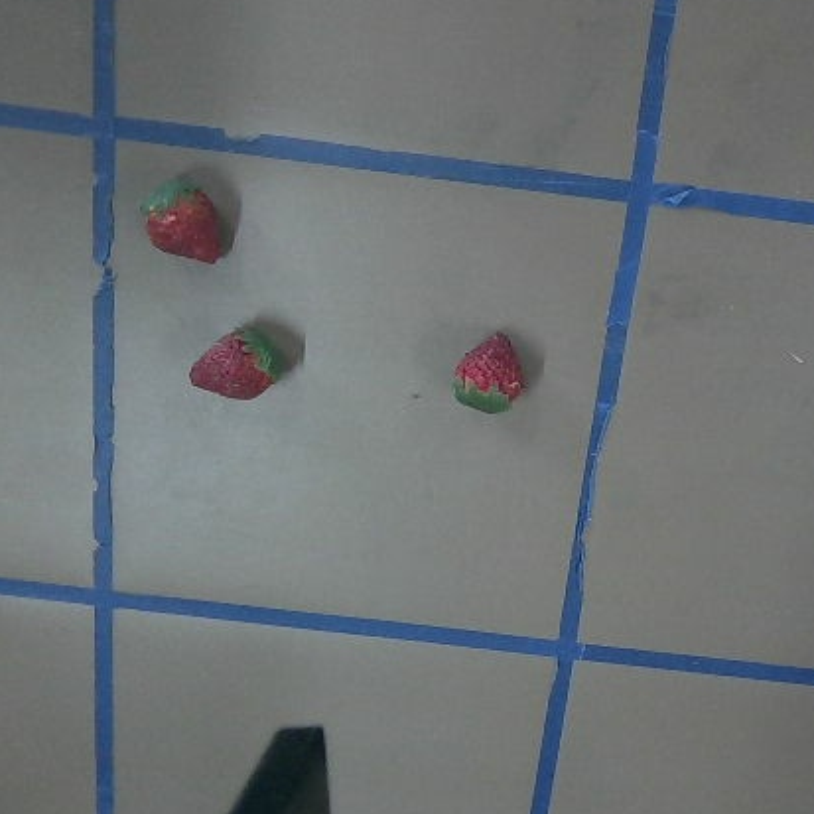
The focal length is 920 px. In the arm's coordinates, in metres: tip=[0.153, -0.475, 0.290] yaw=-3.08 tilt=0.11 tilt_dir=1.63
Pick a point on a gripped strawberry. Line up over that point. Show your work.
Gripped strawberry: at (485, 377)
Where the gripper would land: (560, 405)
Gap right in the picture ≈ -0.034 m
Gap up in the picture ≈ 0.020 m
Picture right, in the arm's axes = (cos(yaw), sin(yaw)) = (cos(-3.08), sin(-3.08)) = (-0.998, -0.062)
Picture up, in the arm's axes = (-sin(yaw), cos(yaw)) = (0.062, -0.998)
Move = gap right · picture right + gap up · picture up = -0.034 · (-0.998, -0.062) + 0.020 · (0.062, -0.998) = (0.035, -0.018) m
Target = tip + move = (0.153, -0.475) + (0.035, -0.018) = (0.188, -0.493) m
Distance to move = √(0.035² + (-0.018)²) = 0.039 m
Lined up already (within 0.02 m)? 0.039 ≥ 0.02, so no
